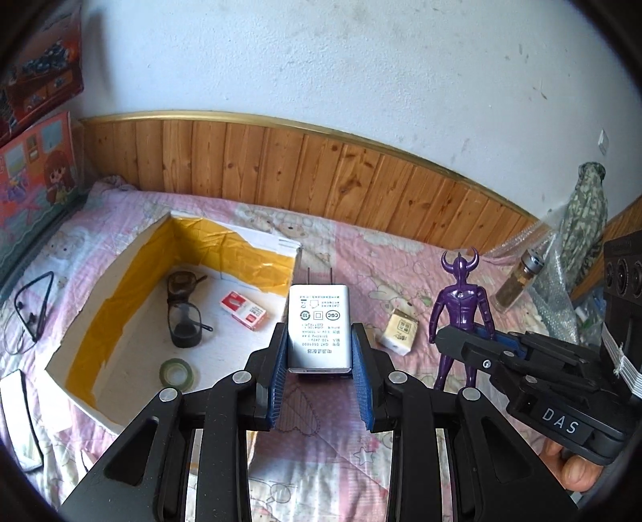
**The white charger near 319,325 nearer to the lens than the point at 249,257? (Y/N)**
Y

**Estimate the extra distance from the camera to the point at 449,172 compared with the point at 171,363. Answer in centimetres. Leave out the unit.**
27.8

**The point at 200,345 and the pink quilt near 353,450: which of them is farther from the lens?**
point at 200,345

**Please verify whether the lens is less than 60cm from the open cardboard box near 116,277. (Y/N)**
Y

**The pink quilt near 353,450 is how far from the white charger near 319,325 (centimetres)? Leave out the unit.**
25.8

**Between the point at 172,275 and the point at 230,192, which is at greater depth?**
point at 230,192

